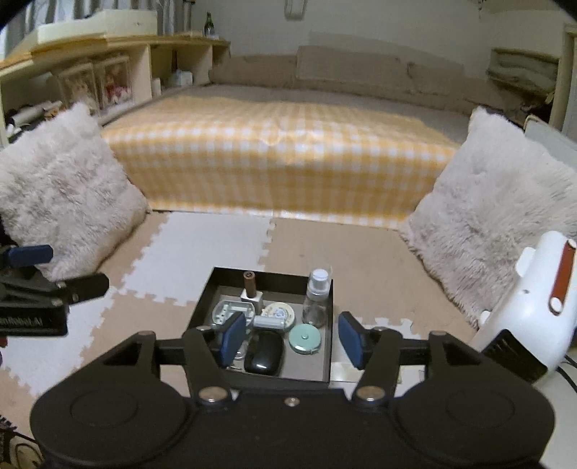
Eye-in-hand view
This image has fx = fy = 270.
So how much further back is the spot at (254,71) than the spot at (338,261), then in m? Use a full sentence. The distance from the camera to the spot at (254,71) exceeds that to the spot at (338,261) by 0.796 metres.
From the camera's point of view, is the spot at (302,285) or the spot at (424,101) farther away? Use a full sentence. In terms of distance to the camera, between the spot at (424,101) and the spot at (302,285) the larger belongs to the spot at (424,101).
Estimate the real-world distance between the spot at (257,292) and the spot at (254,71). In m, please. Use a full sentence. Measured point to point, the spot at (257,292) and the spot at (254,71) are 1.490 metres apart.
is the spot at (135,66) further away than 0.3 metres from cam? yep
